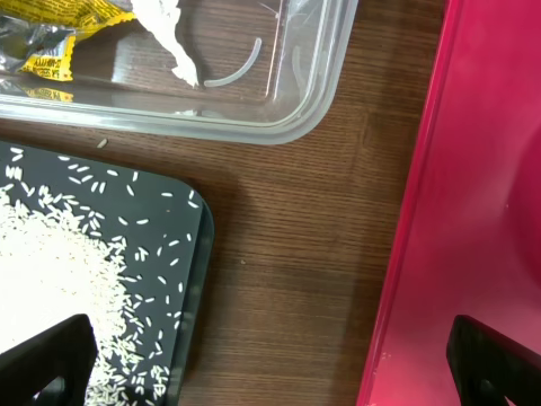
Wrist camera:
In the gripper's forward direction, the gap from the tips to the red tray at (533, 77) measures 6.0 inches.
Along the gripper's pointing direction, the black tray at (177, 213) lies ahead of the fingertips by 4.7 inches.
From the hand camera's perspective, the red tray at (533, 77) is offset from the gripper centerline by 1.8 inches up.
The red tray at (533, 77) is positioned to the gripper's right.
The left/right displacement of the black tray at (177, 213) relative to the tool tip is 2.2 inches to the left.
